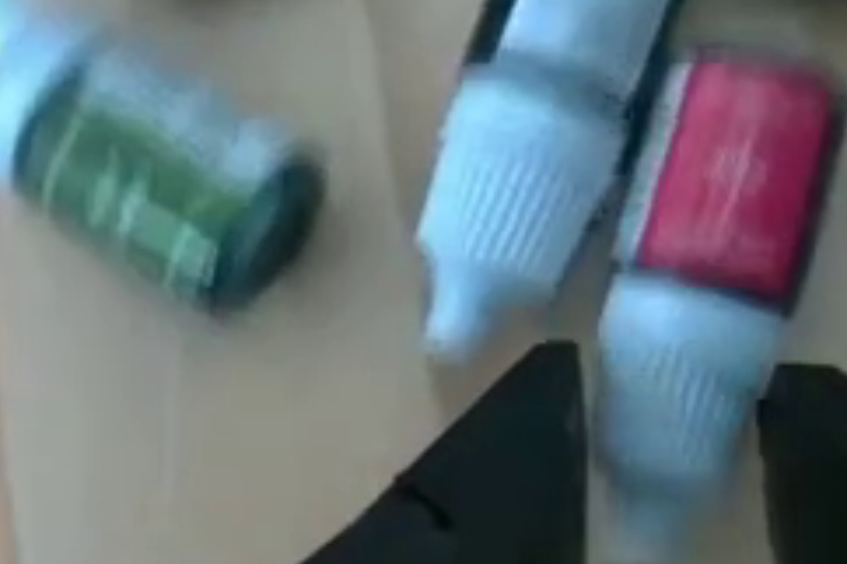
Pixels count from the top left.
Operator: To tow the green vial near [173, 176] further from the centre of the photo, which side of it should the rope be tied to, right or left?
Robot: Left
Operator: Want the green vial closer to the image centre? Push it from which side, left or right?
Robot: Left
